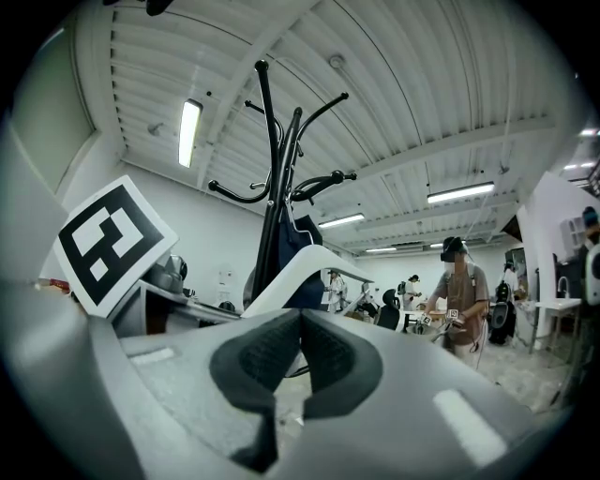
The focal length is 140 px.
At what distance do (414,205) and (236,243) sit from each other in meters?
4.183

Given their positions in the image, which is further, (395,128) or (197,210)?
(197,210)

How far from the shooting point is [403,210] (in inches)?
113.46

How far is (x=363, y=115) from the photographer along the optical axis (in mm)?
1228

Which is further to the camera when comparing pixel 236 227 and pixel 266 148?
pixel 236 227

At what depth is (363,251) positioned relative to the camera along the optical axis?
15.182 feet

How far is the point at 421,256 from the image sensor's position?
11.722 feet

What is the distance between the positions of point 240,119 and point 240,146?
47.9cm

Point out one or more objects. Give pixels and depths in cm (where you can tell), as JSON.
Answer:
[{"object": "stand", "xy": [276, 168], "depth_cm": 25.7}, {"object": "hanger", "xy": [309, 266]}]

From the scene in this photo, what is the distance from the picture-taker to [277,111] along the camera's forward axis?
1.310 meters

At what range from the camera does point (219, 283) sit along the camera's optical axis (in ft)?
8.828

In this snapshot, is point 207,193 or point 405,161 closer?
point 405,161

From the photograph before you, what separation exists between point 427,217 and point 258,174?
3745mm

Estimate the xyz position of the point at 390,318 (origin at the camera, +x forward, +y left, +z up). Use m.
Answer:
(1.064, -0.807, -0.718)

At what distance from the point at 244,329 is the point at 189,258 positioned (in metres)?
3.325

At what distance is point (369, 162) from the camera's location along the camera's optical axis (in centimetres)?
187.3

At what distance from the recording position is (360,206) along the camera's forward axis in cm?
305.5

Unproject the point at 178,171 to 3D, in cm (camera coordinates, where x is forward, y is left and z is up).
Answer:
(221.4, 253.1, 140.6)
